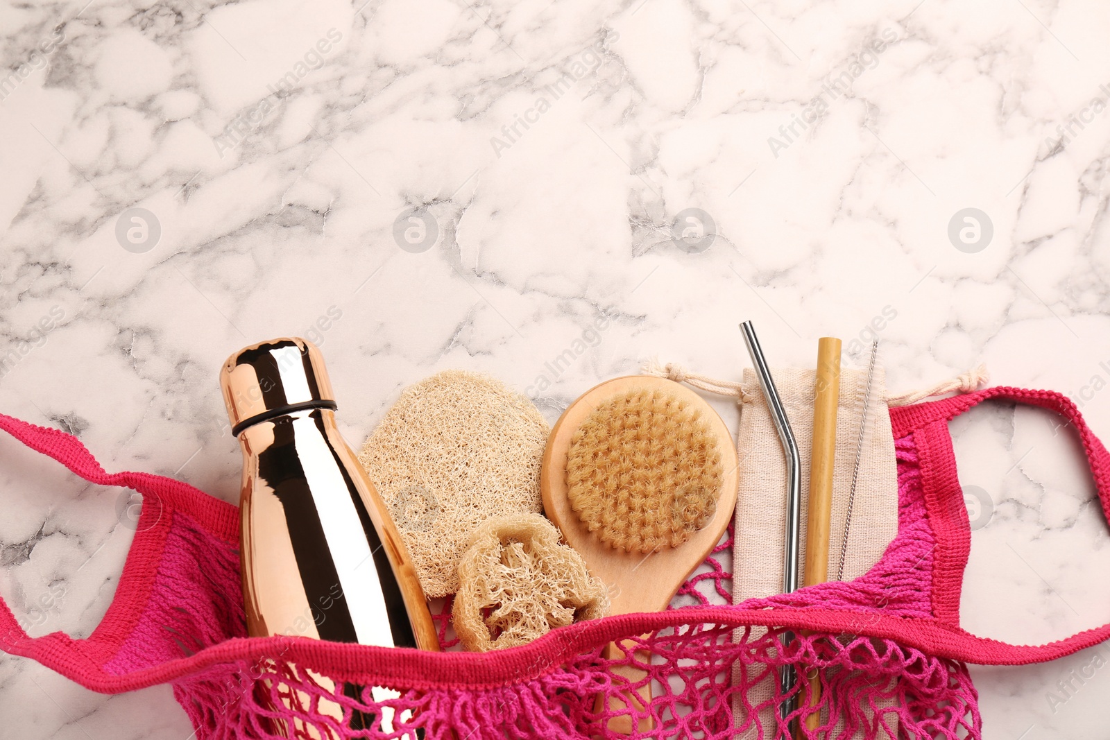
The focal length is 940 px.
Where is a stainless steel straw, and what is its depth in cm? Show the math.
Pixel: (791, 494)
Edge pixels: (747, 321), (793, 707)
Span in pixels = sqrt((793 - 747)^2 + (707 - 321)^2) = 389 px
Physical span: about 16.8 cm
Depth = focal length * physical span / span in pixels = 940 * 16.8 / 389 = 40.6 cm
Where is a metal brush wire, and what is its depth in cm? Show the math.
Pixel: (858, 460)
Edge pixels: (838, 579), (876, 340)
Span in pixels = sqrt((876 - 838)^2 + (579 - 340)^2) = 242 px
Physical span: about 10.7 cm
Depth = focal length * physical span / span in pixels = 940 * 10.7 / 242 = 41.6 cm
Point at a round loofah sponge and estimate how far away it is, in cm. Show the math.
Pixel: (454, 466)
Edge pixels: (425, 595), (490, 377)
Span in pixels = sqrt((490 - 425)^2 + (595 - 377)^2) = 227 px
Physical span: about 9.8 cm
Depth = focal length * physical span / span in pixels = 940 * 9.8 / 227 = 40.6 cm
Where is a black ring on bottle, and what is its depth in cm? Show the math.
Pixel: (281, 412)
Edge pixels: (231, 427), (333, 401)
Span in pixels = sqrt((333 - 231)^2 + (427 - 401)^2) = 105 px
Physical span: about 4.1 cm
Depth = focal length * physical span / span in pixels = 940 * 4.1 / 105 = 36.7 cm
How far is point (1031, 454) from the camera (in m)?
0.432
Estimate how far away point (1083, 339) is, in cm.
44.2
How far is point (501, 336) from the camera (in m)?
0.433
